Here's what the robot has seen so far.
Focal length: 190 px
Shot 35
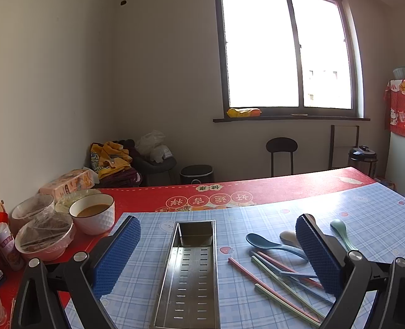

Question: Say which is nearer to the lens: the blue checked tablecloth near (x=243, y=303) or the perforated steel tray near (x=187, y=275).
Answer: The blue checked tablecloth

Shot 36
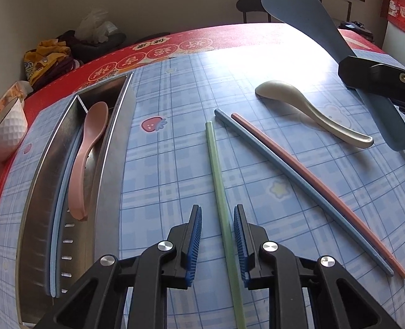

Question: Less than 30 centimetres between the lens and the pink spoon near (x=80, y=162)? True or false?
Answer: True

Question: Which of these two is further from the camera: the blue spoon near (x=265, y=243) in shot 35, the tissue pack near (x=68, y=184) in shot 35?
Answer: The tissue pack

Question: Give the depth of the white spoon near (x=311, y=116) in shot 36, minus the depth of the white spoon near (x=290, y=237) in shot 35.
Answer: -20.6 centimetres

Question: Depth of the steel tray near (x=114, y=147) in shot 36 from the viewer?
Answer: 15.2 centimetres

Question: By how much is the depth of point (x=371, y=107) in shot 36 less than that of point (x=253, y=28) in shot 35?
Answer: 121.2 centimetres

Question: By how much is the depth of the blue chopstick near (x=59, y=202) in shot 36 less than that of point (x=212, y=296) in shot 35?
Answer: 11.7 centimetres

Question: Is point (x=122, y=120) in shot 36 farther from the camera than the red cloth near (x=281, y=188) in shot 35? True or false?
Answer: False

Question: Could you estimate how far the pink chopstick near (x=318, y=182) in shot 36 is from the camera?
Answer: 12.6 centimetres

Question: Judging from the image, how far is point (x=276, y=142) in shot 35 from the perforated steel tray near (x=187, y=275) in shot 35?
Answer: 122.9 centimetres

